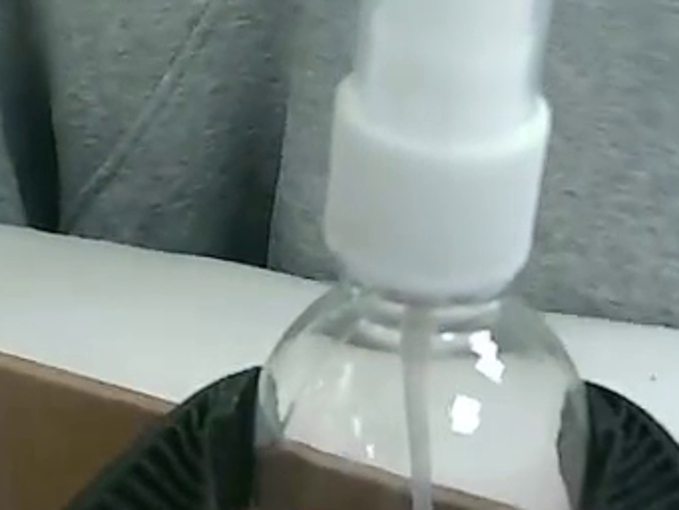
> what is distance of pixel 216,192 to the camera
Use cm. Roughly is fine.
37
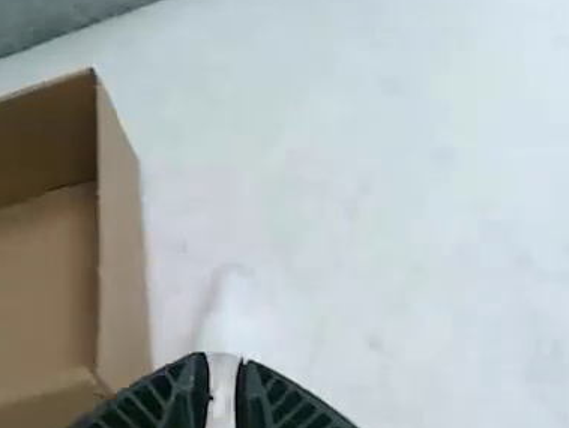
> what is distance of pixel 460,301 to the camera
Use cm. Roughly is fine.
23
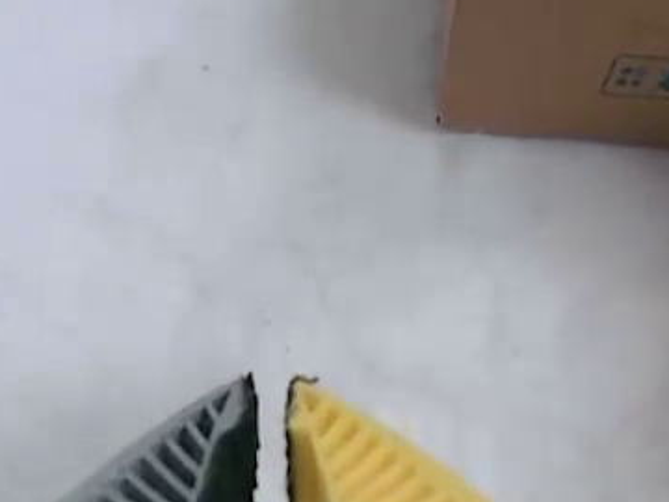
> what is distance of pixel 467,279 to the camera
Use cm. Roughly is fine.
19
